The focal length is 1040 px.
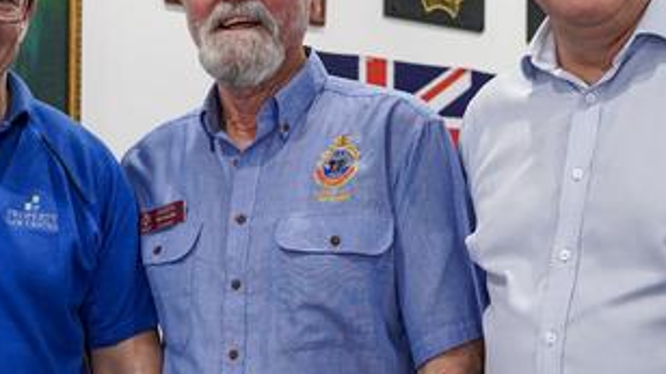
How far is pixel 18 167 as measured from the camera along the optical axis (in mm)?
1602

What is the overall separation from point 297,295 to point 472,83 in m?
2.63

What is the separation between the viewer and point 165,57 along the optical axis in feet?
9.63

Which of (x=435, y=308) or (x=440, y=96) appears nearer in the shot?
(x=435, y=308)

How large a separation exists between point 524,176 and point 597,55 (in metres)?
0.20

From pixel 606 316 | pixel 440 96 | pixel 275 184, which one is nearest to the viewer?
pixel 606 316

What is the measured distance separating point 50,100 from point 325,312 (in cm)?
133

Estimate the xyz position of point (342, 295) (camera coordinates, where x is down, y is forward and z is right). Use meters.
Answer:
(0.16, 1.52, 0.01)

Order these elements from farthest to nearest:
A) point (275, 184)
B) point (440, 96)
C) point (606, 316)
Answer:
point (440, 96) > point (275, 184) > point (606, 316)

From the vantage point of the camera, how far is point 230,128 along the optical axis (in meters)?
1.69

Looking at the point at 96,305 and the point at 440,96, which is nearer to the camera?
the point at 96,305

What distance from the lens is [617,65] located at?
1.41 m

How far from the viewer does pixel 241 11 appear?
1.63m

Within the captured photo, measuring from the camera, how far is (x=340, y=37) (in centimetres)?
344

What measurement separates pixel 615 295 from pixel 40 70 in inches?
66.2

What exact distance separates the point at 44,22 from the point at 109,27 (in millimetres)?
249

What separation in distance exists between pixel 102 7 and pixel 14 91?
1.12 m

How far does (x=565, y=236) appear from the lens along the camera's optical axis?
4.56 feet

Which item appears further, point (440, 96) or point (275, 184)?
point (440, 96)

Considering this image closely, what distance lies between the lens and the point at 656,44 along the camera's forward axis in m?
1.41

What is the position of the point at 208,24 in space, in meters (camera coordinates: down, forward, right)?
(-0.26, 1.64, -0.20)

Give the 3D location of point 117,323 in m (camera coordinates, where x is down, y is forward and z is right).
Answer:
(0.22, 1.66, -0.35)

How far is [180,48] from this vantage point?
297 centimetres
